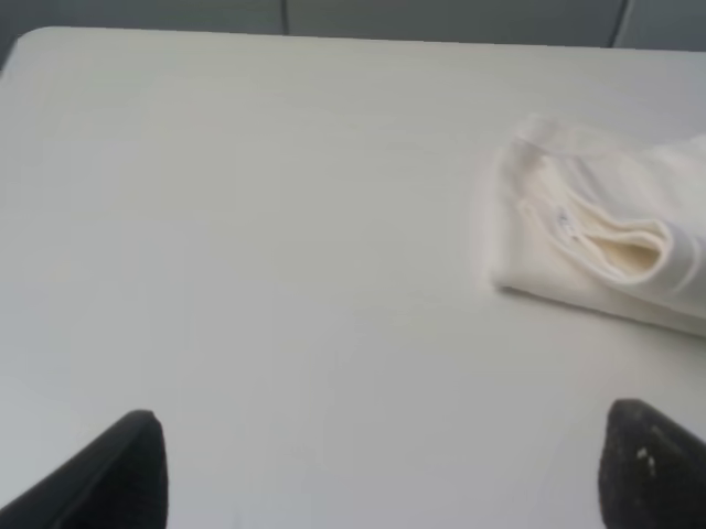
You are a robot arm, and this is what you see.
What is the depth value of the surface at [513, 150]? Report lengths in cm. 55.2 centimetres
Estimate the distance between the camera and the surface at [515, 481]. Report lengths in cm. 38.4 centimetres
From the camera, how far is the towel? Report lengths in cm. 45.0 centimetres
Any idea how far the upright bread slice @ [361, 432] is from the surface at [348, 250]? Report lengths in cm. I can't see the upright bread slice here.
